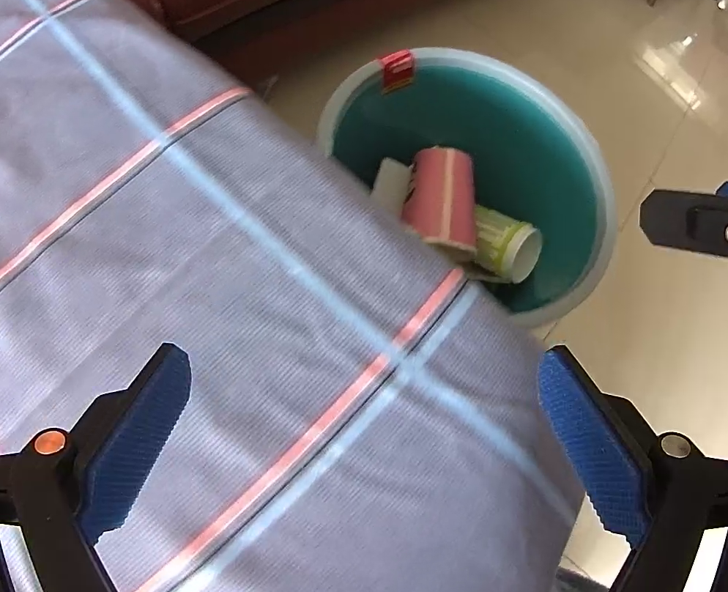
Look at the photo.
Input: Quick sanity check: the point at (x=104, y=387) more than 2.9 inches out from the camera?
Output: Yes
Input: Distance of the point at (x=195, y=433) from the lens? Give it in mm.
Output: 162 millimeters
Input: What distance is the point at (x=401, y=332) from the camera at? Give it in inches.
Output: 7.4 inches
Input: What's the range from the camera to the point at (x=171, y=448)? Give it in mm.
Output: 158 millimeters
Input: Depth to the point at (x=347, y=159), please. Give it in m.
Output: 0.339 meters
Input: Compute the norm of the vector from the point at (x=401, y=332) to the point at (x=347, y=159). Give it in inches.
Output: 7.7 inches
